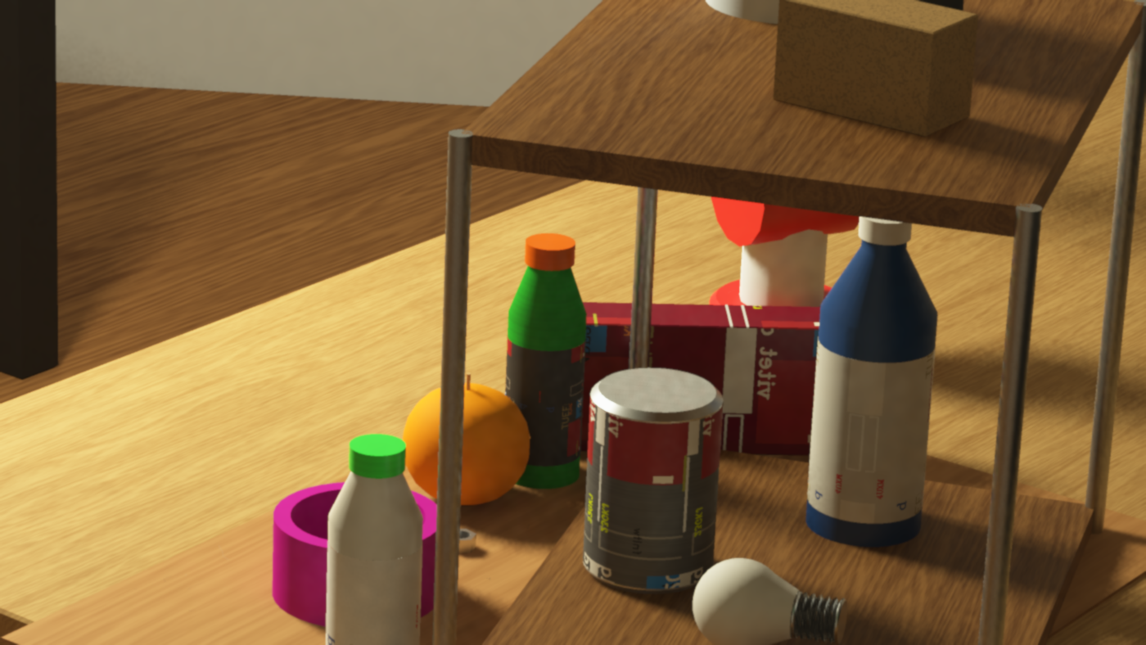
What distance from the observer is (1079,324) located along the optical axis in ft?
8.577

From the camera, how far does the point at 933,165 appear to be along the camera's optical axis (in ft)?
6.146

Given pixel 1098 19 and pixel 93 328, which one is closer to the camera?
pixel 1098 19

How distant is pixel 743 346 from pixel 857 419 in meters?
0.177

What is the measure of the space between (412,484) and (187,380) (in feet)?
0.724

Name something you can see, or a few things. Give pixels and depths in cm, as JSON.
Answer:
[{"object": "bottle", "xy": [873, 395], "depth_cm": 217.2}]

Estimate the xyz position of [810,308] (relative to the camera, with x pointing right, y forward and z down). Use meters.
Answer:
(0.148, 2.371, -0.008)

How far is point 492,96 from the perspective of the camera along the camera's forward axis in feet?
18.426

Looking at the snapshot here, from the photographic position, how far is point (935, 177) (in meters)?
1.857

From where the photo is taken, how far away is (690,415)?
209.7 cm

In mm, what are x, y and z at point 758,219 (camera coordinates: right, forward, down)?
(120, 2469, -67)

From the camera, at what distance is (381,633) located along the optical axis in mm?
2017

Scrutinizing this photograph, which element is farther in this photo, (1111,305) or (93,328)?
(93,328)

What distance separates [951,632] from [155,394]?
1.933 feet

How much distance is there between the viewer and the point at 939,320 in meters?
2.610

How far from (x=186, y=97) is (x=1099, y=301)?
10.182 ft

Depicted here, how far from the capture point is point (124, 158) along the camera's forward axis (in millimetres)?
5329

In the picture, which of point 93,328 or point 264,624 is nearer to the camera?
point 264,624
